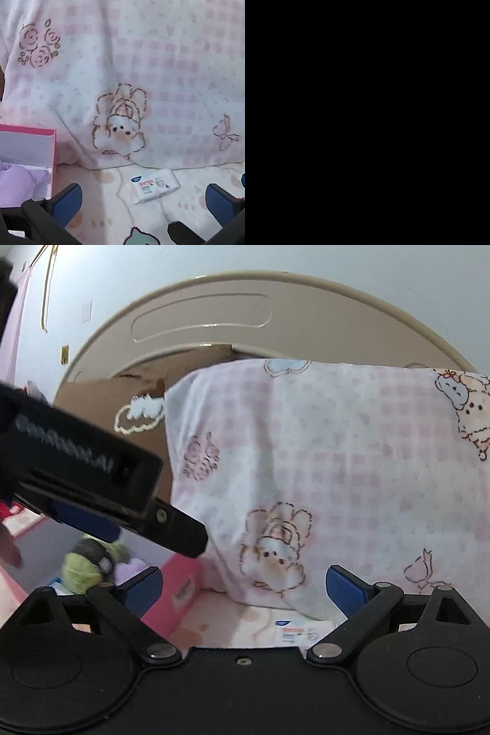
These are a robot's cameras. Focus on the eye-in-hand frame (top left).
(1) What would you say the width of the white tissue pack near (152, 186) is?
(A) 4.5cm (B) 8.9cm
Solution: (A) 4.5cm
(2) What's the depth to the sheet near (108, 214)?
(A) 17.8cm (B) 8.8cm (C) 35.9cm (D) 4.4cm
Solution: (C) 35.9cm
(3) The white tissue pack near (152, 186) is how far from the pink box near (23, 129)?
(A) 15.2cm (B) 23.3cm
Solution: (B) 23.3cm
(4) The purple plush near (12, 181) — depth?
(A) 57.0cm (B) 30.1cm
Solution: (B) 30.1cm
